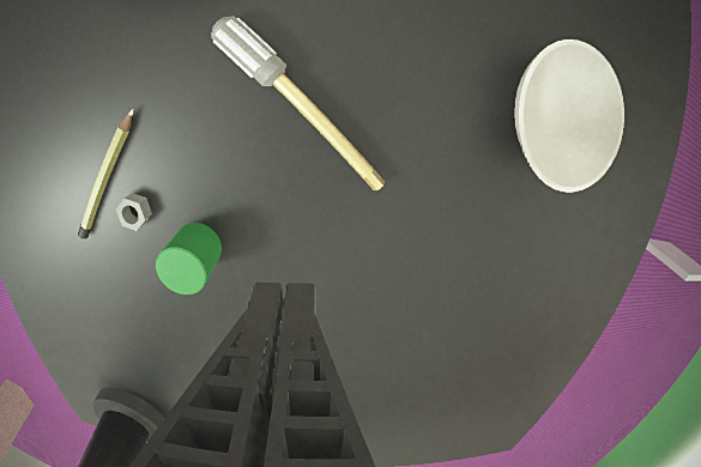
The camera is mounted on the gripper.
[request] Distance from the end of the fingers to the bowl near (569, 115), please. I need it in cm. Leave out the unit.
[reply] 19.9
[request] Give the fingertip-relative position of the pencil, gripper frame. I need it in cm.
[reply] 12.1 to the left, 2.2 up and 8.8 forward
[request] In the left-right direction, how far is the cylinder from the fingers in cm?
[reply] 5.9 to the left
